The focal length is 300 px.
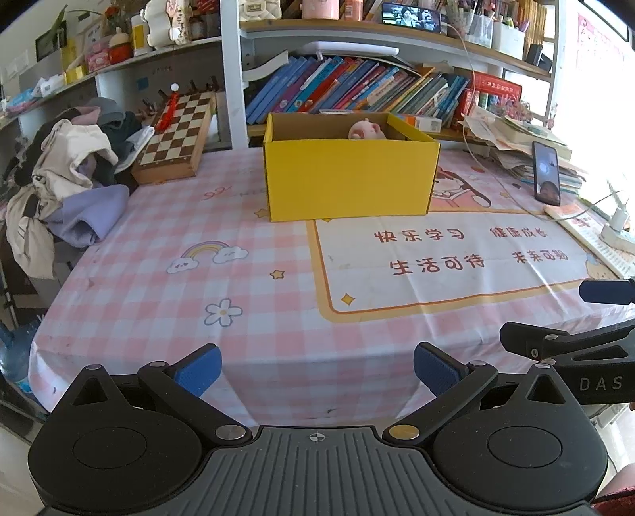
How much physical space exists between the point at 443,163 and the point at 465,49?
0.34 m

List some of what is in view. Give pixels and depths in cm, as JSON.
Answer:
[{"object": "pink plush pig", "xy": [366, 130], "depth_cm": 47.4}, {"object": "chessboard", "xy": [179, 130], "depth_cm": 55.6}, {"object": "yellow cardboard box", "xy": [349, 179], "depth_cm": 37.9}]

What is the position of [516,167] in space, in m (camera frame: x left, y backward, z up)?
(-0.504, -0.594, 0.269)

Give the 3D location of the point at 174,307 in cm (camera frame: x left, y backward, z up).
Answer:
(15.5, -28.9, -3.7)

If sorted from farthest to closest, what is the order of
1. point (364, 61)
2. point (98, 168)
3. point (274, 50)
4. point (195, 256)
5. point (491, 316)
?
point (274, 50), point (364, 61), point (98, 168), point (195, 256), point (491, 316)

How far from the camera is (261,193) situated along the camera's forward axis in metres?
0.48

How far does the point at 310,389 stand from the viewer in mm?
272

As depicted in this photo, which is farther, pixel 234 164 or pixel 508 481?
pixel 234 164

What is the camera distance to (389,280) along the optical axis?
1.060ft

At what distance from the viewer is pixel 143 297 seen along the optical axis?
299 millimetres

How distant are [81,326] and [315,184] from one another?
34.6 cm

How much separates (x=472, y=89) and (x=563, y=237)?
564 mm

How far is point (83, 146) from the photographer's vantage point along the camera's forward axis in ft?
1.24

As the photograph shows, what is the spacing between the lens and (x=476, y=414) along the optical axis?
2.38 inches

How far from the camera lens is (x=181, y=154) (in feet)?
1.72

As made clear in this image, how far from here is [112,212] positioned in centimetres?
40.1

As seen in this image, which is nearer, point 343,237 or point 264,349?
point 264,349

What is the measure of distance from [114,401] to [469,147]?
911mm
